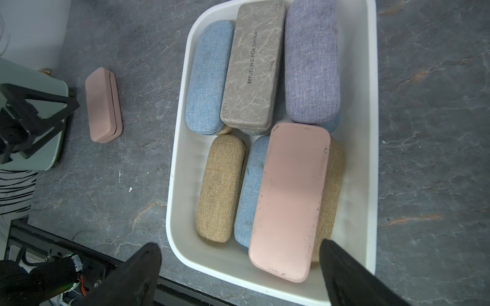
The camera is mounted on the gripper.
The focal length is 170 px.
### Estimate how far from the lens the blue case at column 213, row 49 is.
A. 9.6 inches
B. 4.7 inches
A.

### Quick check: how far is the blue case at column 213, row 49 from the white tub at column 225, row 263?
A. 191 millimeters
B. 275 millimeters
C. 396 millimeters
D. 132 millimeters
B.

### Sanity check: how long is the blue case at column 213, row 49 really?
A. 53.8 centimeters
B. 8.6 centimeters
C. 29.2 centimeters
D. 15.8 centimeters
D.

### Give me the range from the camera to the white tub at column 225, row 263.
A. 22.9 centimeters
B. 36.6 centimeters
A.

